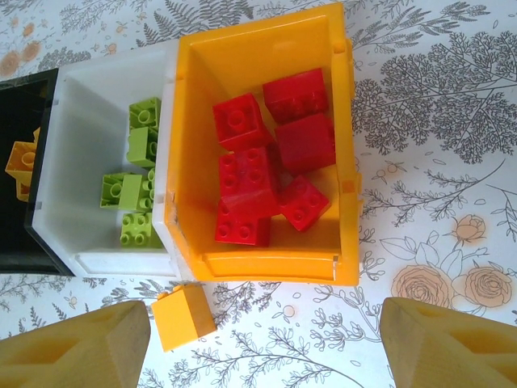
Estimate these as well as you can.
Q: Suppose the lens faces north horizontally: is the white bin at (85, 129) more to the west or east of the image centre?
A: West.
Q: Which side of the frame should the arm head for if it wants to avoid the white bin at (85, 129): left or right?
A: Right.
